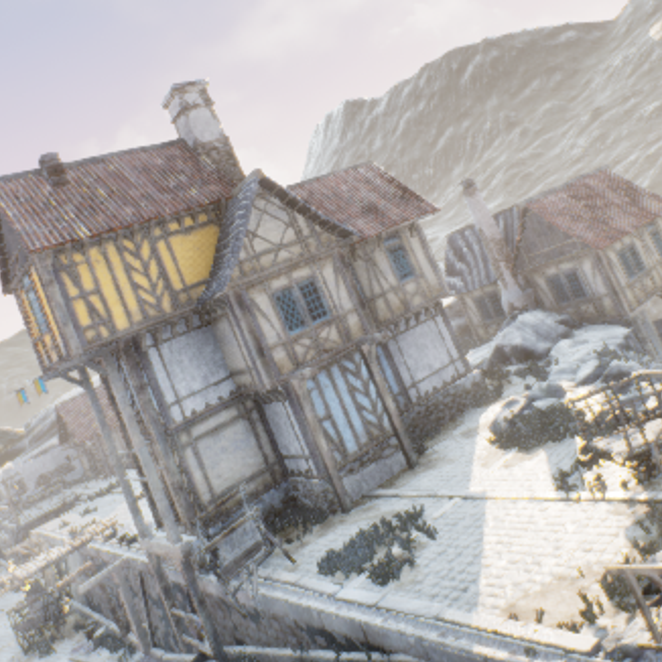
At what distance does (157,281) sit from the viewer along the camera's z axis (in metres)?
19.4

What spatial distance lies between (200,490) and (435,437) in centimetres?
786

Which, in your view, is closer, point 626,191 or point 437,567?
point 437,567

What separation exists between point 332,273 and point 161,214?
5.59 meters

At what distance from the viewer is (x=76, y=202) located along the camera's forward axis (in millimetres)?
19230

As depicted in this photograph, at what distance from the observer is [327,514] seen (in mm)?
19593

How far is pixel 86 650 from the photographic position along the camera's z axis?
91.1 feet

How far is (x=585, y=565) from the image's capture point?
38.6ft

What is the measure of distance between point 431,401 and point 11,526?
33718 millimetres

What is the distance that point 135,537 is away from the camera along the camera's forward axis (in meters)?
25.7

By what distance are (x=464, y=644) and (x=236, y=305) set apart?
1065cm

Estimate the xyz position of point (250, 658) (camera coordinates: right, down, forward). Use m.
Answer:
(-2.07, 8.09, 18.17)

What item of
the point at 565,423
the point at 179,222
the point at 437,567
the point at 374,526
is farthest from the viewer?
the point at 179,222

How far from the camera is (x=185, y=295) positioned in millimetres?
19843

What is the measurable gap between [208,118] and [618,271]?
720 inches

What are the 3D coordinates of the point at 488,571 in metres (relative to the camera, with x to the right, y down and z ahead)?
(2.87, 4.27, 12.95)

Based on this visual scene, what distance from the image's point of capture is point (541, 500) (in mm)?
14781

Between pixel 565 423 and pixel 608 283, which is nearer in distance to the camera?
pixel 565 423

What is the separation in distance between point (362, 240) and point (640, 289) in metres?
13.9

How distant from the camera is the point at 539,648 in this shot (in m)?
10.2

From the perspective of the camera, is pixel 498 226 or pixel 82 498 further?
pixel 82 498

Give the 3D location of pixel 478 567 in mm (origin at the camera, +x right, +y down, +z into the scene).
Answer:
(2747, 4297, 13254)

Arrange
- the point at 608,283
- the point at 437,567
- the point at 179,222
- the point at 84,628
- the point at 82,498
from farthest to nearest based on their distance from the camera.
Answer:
1. the point at 82,498
2. the point at 84,628
3. the point at 608,283
4. the point at 179,222
5. the point at 437,567
